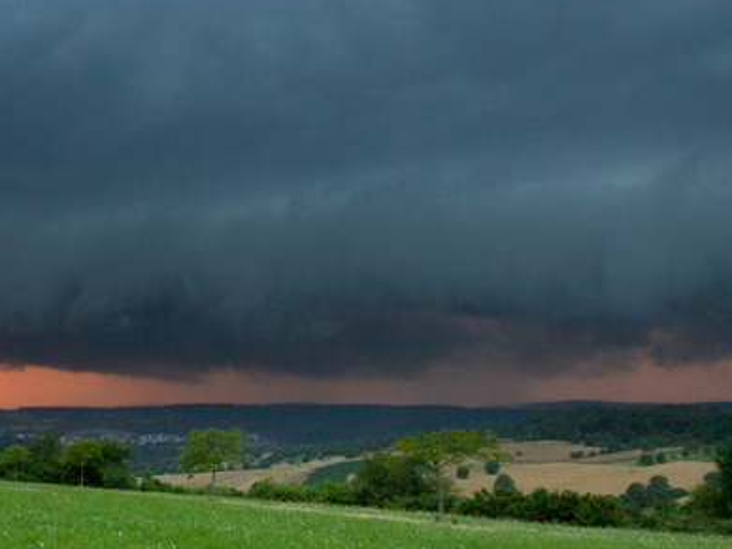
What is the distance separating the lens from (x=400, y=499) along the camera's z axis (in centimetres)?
8301

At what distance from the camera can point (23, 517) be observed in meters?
19.4

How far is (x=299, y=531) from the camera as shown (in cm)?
2197

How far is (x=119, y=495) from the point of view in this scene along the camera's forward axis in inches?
1590

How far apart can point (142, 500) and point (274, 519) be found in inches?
457

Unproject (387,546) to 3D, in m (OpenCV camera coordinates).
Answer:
(0.21, 6.70, 19.64)

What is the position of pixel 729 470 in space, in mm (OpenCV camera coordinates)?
(33913, 19906, 88906)

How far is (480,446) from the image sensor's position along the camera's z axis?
52.5 meters

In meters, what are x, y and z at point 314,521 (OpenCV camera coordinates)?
(-2.22, 8.91, 27.99)

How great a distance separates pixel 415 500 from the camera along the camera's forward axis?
270 feet

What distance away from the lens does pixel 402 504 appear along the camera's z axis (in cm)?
7843

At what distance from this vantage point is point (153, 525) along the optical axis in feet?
63.7

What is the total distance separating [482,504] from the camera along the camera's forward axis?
74.7 m
